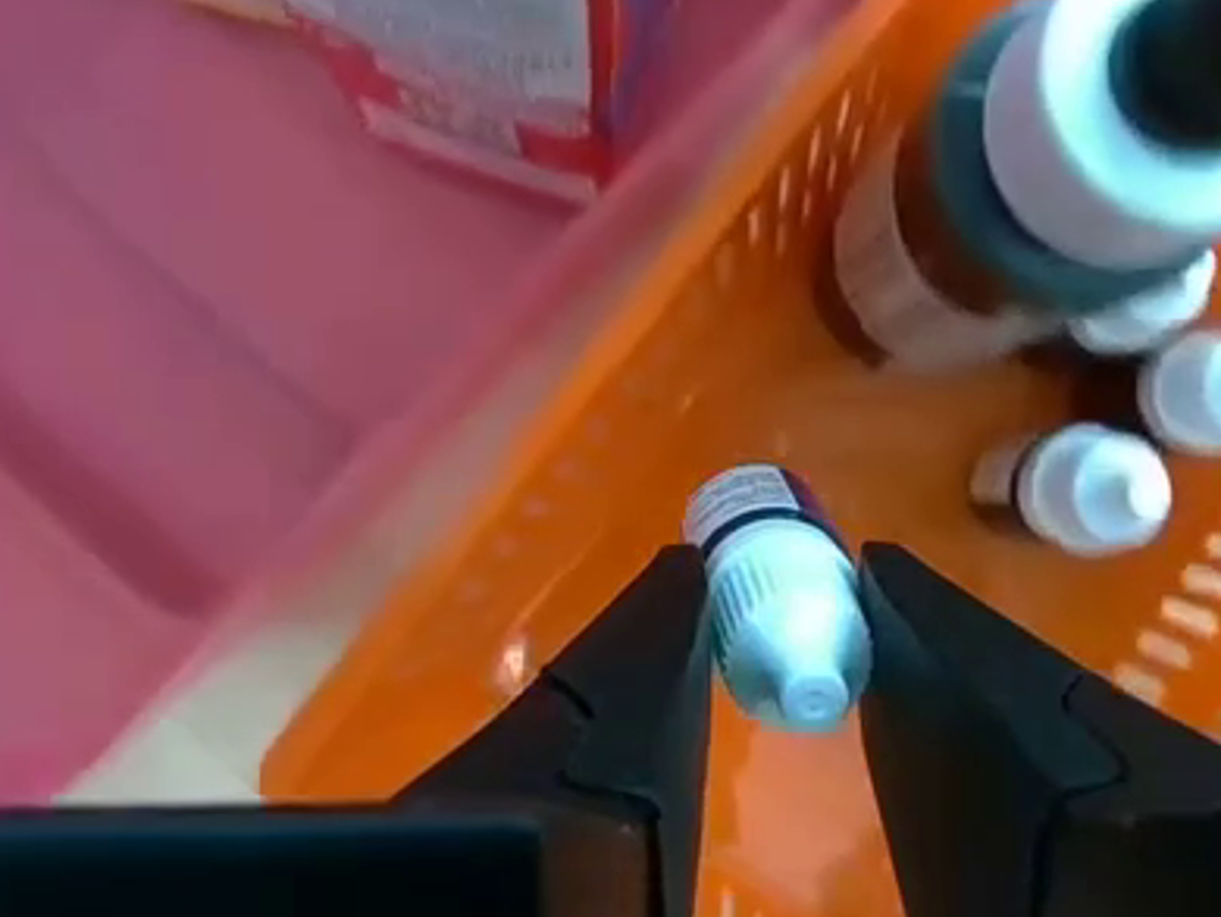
For the small white-capped bottle at pixel x=1075, y=480 to end up horizontally centred in the image, which way sideways does it need to move? left
Based on the photo, is the small white-capped bottle at pixel x=1075, y=480 narrow enough to grip with fingers that open to 0.04 metres? Yes or no? yes
